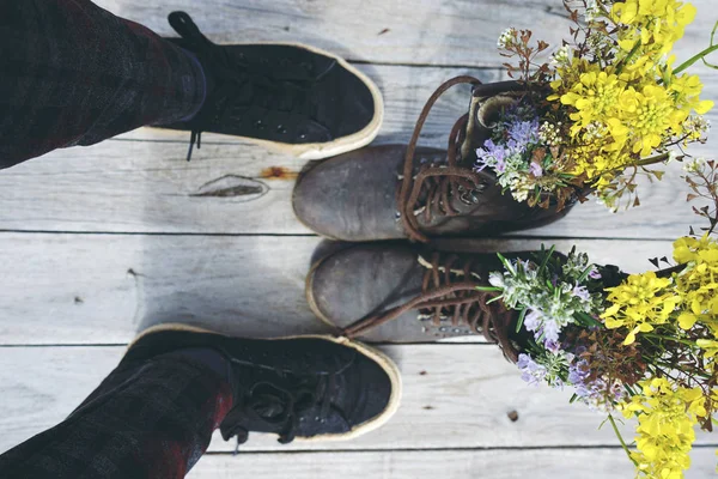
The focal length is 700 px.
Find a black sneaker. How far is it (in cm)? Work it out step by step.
Location: (291, 382)
Edge pixels: (128, 349), (396, 404)
Size in the image = √((396 − 128)² + (404 − 349)²) = 274 px
Physical size ≈ 31.8 cm
Depth = focal length × physical size ÷ size in the image = 700 × 31.8 ÷ 274 = 81.2 cm
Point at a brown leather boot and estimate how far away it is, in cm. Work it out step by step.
Location: (420, 185)
Edge pixels: (296, 208), (573, 201)
Size in the image = √((573 − 296)² + (208 − 201)²) = 277 px
Physical size ≈ 31.3 cm
Depth = focal length × physical size ÷ size in the image = 700 × 31.3 ÷ 277 = 79.1 cm
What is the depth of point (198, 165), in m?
0.840
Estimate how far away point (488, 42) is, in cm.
86.4
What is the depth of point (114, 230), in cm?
83.5
